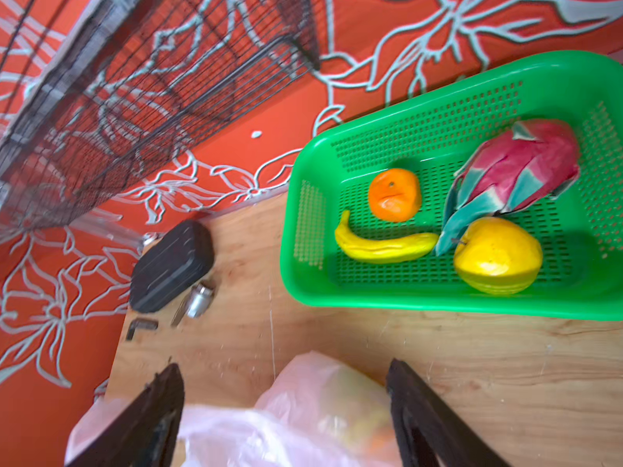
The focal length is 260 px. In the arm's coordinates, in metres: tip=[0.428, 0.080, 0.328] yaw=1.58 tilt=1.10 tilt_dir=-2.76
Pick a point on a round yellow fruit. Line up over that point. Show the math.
Round yellow fruit: at (496, 255)
Where the gripper would land: (437, 386)
Error right in the image ≈ 0.093 m
Error up in the image ≈ 0.108 m
Image right, in the arm's axes = (cos(yaw), sin(yaw)) = (cos(1.58), sin(1.58)) = (-0.009, 1.000)
Image up, in the arm's axes = (-sin(yaw), cos(yaw)) = (-1.000, -0.009)
Move = error right * image right + error up * image up = 0.093 * (-0.009, 1.000) + 0.108 * (-1.000, -0.009) = (-0.109, 0.092) m
New position = tip + move = (0.428, 0.080) + (-0.109, 0.092) = (0.319, 0.172) m
Distance to move = sqrt((-0.109)^2 + 0.092^2) = 0.143 m
Lined up to begin with (within 0.02 m)? 0.143 >= 0.02, so no
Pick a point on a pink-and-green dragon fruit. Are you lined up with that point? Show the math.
Pink-and-green dragon fruit: at (520, 169)
Where the gripper would land: (437, 386)
Error right in the image ≈ 0.138 m
Error up in the image ≈ 0.184 m
Image right, in the arm's axes = (cos(yaw), sin(yaw)) = (cos(1.58), sin(1.58)) = (-0.009, 1.000)
Image up, in the arm's axes = (-sin(yaw), cos(yaw)) = (-1.000, -0.009)
Move = error right * image right + error up * image up = 0.138 * (-0.009, 1.000) + 0.184 * (-1.000, -0.009) = (-0.185, 0.136) m
New position = tip + move = (0.428, 0.080) + (-0.185, 0.136) = (0.243, 0.216) m
Distance to move = sqrt((-0.185)^2 + 0.136^2) = 0.230 m
Lined up (within 0.02 m)? 0.230 >= 0.02, so no
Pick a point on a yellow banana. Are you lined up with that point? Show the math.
Yellow banana: at (382, 246)
Where the gripper would land: (437, 386)
Error right in the image ≈ -0.025 m
Error up in the image ≈ 0.163 m
Image right, in the arm's axes = (cos(yaw), sin(yaw)) = (cos(1.58), sin(1.58)) = (-0.009, 1.000)
Image up, in the arm's axes = (-sin(yaw), cos(yaw)) = (-1.000, -0.009)
Move = error right * image right + error up * image up = -0.025 * (-0.009, 1.000) + 0.163 * (-1.000, -0.009) = (-0.163, -0.026) m
New position = tip + move = (0.428, 0.080) + (-0.163, -0.026) = (0.265, 0.054) m
Distance to move = sqrt((-0.163)^2 + (-0.026)^2) = 0.165 m
Lined up (within 0.02 m)? 0.165 >= 0.02, so no
